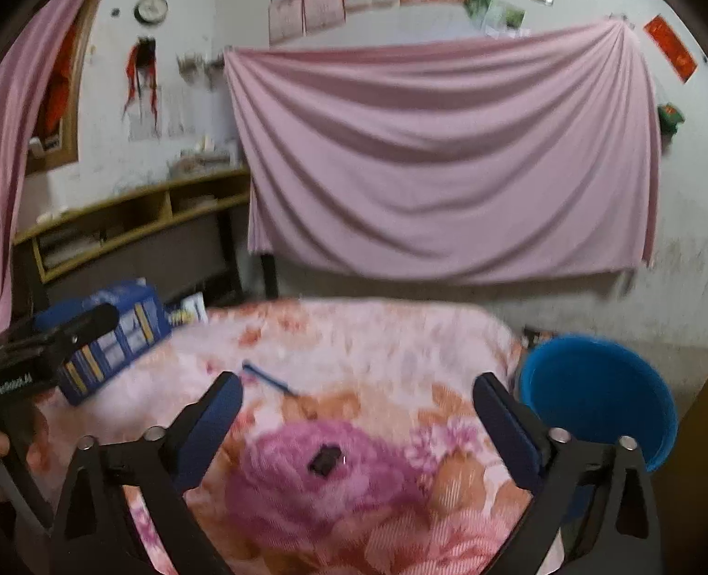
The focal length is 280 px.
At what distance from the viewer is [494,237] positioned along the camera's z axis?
0.93 metres

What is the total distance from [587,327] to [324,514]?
1371mm

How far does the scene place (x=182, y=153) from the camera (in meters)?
1.01

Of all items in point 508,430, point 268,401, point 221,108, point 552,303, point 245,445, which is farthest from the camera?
point 221,108

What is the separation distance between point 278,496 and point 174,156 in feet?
4.78

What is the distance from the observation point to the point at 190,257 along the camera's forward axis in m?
1.29

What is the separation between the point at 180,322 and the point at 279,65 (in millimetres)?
1165

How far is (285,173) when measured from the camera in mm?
1091

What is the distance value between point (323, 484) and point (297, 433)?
50mm

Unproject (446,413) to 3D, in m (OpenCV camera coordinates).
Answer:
(0.077, 0.105, 0.212)

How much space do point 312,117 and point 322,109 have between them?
5.3 cm

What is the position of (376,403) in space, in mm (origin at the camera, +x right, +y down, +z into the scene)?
(19, 102, 234)

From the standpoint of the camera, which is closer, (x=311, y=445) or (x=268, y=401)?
(x=311, y=445)

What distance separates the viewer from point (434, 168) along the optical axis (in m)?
0.95

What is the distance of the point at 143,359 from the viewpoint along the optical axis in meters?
0.27

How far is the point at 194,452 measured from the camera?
0.206 feet

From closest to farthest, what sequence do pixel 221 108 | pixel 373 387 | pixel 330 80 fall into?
pixel 373 387 < pixel 330 80 < pixel 221 108

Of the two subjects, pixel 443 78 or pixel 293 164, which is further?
pixel 293 164

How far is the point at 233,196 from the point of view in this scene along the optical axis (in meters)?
1.14

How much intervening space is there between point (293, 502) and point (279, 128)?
4.012ft

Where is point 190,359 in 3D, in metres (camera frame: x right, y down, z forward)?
(-0.184, 0.080, 0.274)

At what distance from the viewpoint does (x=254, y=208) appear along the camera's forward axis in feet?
3.91

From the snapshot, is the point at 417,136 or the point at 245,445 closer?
the point at 245,445
